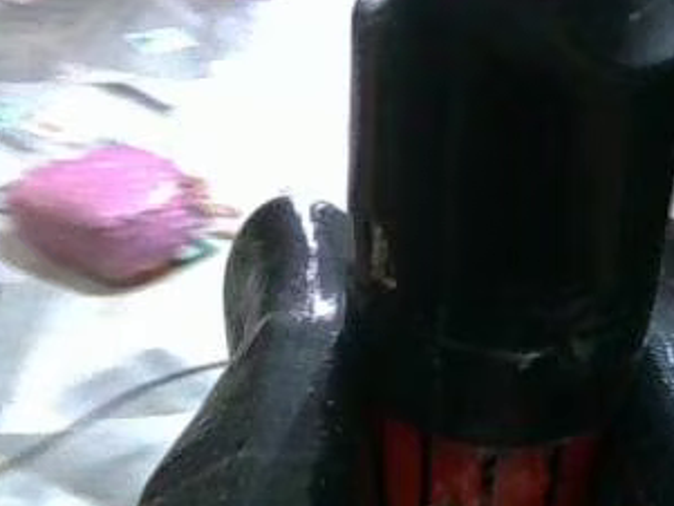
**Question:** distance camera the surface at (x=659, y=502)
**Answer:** Depth: 6.0 centimetres.

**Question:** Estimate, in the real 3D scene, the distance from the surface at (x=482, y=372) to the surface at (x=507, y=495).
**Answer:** It's about 1.4 centimetres.

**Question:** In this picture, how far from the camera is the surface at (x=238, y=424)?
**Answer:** It's 6.6 centimetres away.

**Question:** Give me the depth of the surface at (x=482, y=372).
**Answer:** Depth: 6.4 centimetres.

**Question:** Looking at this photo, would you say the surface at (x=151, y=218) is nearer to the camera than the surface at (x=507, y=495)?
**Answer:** no

